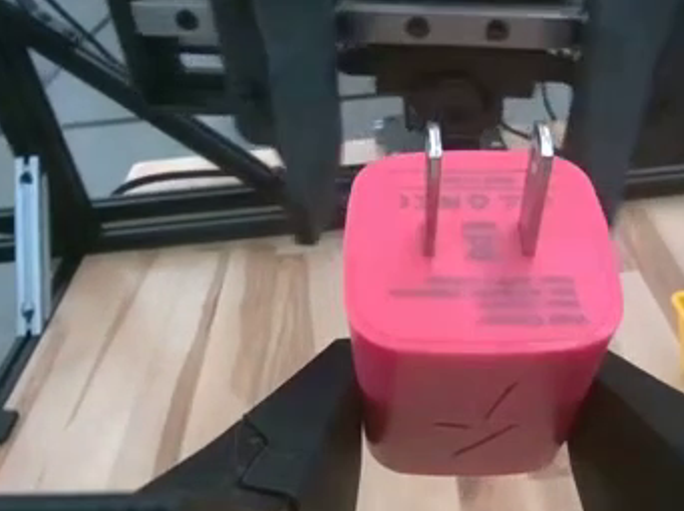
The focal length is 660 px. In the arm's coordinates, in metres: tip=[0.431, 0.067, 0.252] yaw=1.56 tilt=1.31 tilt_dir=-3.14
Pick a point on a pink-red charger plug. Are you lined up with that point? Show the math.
Pink-red charger plug: at (482, 321)
Going straight down, the gripper lands at: (466, 365)
Offset right in the image ≈ -0.001 m
Offset up in the image ≈ -0.021 m, ignoring height (the point only appears above the landing spot because of the viewpoint)
Image right, in the arm's axes = (cos(yaw), sin(yaw)) = (cos(1.56), sin(1.56)) = (0.011, 1.000)
Image up, in the arm's axes = (-sin(yaw), cos(yaw)) = (-1.000, 0.011)
Move = offset right * image right + offset up * image up = -0.001 * (0.011, 1.000) + (-0.021) * (-1.000, 0.011) = (0.021, -0.001) m
Goal = tip + move = (0.431, 0.067) + (0.021, -0.001) = (0.452, 0.066) m
Distance to move = sqrt(0.021^2 + (-0.001)^2) = 0.021 m
Lined up (within 0.02 m)? 0.021 >= 0.02, so no
